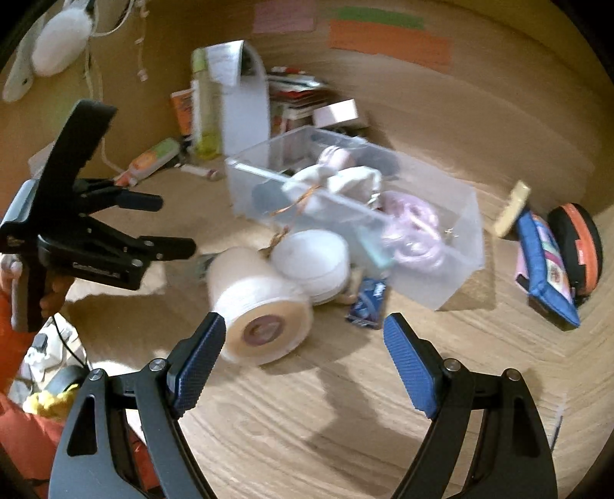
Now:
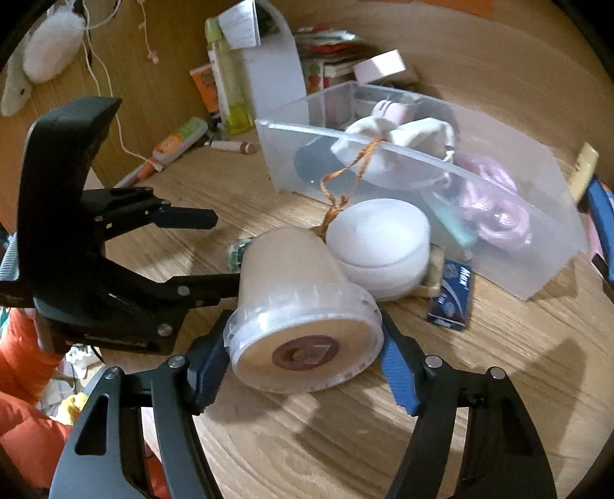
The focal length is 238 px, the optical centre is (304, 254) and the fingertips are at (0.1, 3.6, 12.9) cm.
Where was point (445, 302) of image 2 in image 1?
[361, 307]
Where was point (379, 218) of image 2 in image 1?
[312, 244]
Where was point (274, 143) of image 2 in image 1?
[237, 179]
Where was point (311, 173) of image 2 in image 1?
[264, 206]
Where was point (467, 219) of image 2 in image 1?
[386, 246]
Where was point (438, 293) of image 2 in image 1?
[355, 301]
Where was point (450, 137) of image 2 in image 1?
[377, 183]
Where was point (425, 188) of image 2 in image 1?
[354, 221]
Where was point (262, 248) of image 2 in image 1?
[226, 262]
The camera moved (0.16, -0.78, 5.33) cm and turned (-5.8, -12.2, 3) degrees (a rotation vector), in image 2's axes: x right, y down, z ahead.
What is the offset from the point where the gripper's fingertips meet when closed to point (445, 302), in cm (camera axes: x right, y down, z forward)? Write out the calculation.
Match in image 1: (361, 307)
Lens distortion: too large to triangulate
Depth by eye ≈ 12.9 cm
Right of the camera ≈ 9.0 cm
Down from the camera ≈ 3.0 cm
From the fingertips = (right, down, depth) - fingertips = (9.0, 3.0, 12.9) - (0.1, 3.6, 12.9) = (8.9, -0.6, 0.0) cm
Between the fingers? no
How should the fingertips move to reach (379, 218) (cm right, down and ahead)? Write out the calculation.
Match in image 1: (312, 244)
Lens distortion: too large to triangulate
Depth by eye ≈ 13.9 cm
Right of the camera ≈ 4.6 cm
Down from the camera ≈ -2.2 cm
From the fingertips = (right, down, depth) - fingertips = (4.6, -2.2, 13.9) - (0.1, 3.6, 12.9) = (4.5, -5.8, 1.0) cm
Between the fingers? no
